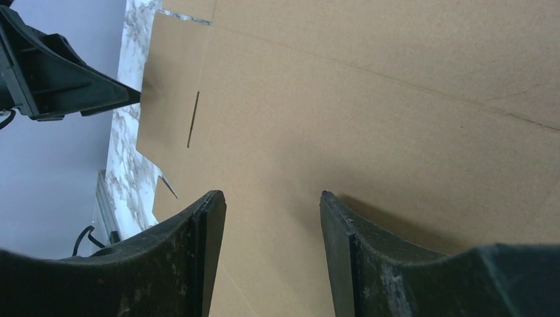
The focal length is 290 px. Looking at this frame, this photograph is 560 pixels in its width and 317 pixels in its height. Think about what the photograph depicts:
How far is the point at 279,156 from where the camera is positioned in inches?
7.58

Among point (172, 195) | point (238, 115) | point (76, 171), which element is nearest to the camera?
point (238, 115)

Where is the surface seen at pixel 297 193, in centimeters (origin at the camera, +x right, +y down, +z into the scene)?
(1.0, 2.1, 18.0)

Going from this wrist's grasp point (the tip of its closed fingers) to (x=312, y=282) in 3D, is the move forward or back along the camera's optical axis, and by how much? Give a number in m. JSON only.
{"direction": "forward", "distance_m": 0.021}

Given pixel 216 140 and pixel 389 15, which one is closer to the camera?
pixel 389 15

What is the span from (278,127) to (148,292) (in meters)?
0.142

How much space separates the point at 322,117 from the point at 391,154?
47mm

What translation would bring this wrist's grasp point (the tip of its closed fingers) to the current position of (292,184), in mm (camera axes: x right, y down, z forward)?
(12, -3, 34)

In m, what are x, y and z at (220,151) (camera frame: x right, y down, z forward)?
(-0.053, -0.008, 0.249)

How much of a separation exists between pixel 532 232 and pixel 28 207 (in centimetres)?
82.1

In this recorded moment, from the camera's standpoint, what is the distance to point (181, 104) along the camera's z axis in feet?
1.022

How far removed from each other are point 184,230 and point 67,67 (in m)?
0.286

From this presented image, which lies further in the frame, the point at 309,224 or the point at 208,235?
the point at 309,224

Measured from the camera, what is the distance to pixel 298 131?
7.08 inches

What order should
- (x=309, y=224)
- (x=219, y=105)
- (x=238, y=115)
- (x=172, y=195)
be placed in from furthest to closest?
1. (x=172, y=195)
2. (x=219, y=105)
3. (x=238, y=115)
4. (x=309, y=224)

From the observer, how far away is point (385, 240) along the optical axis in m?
0.081

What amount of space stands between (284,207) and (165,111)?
23.2cm

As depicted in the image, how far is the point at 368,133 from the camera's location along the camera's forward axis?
14.3 centimetres

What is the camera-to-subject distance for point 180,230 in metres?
0.090

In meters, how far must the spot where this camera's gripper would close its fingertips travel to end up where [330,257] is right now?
0.047

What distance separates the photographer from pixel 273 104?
196 mm

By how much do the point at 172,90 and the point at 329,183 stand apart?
247 millimetres

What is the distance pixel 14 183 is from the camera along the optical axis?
0.575 m

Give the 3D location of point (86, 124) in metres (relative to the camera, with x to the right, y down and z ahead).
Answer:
(-0.408, -0.075, 0.593)

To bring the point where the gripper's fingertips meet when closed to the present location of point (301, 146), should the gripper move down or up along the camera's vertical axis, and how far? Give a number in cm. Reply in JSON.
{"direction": "up", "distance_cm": 2.7}

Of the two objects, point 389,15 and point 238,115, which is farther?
point 238,115

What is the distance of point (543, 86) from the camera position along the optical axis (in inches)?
3.71
